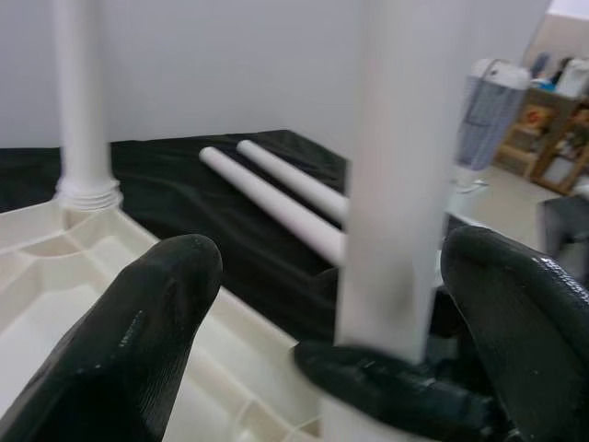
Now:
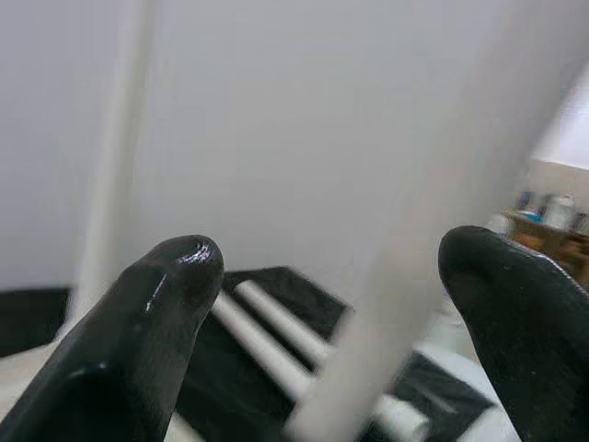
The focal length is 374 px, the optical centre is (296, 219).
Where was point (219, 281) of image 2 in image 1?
on the gripper
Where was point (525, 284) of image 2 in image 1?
on the gripper
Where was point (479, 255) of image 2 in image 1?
on the gripper
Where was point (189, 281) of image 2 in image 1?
on the gripper
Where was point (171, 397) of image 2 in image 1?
on the gripper
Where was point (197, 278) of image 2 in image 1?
on the gripper
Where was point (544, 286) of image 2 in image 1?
on the gripper
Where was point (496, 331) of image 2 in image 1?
on the gripper
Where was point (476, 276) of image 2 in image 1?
on the gripper
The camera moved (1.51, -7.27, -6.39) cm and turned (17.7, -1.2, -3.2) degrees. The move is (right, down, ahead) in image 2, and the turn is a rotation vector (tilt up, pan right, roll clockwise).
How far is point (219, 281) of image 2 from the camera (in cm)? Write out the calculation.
Match in image 1: it moves with the camera, so can't triangulate
Estimated depth ≈ 9.9 cm
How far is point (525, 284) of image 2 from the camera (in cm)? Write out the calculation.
Match in image 1: it moves with the camera, so can't triangulate
Estimated depth ≈ 7.1 cm
